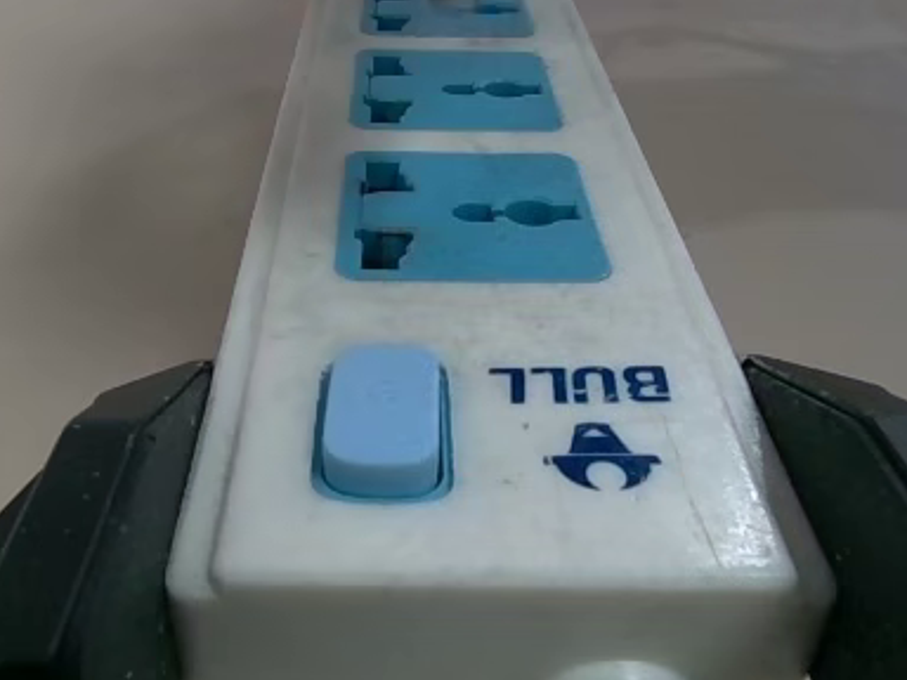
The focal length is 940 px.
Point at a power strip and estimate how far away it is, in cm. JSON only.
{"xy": [490, 508], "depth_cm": 7.9}
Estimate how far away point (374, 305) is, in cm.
10.7
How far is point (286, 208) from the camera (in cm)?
12.6
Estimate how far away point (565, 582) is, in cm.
7.4
